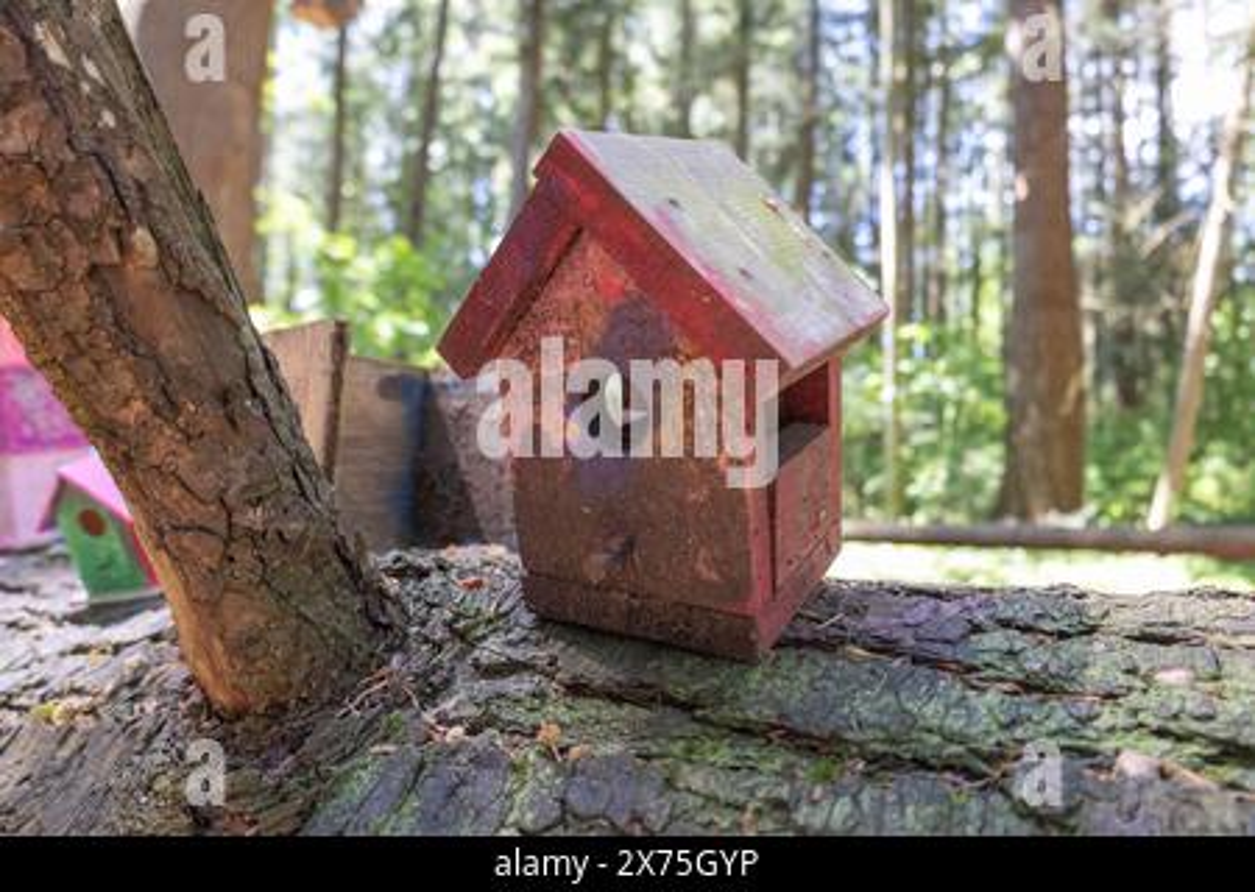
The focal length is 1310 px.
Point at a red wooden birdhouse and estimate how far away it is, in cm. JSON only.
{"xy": [693, 310], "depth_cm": 51.0}
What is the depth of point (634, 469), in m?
0.53
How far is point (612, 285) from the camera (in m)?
0.53
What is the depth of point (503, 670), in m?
0.54
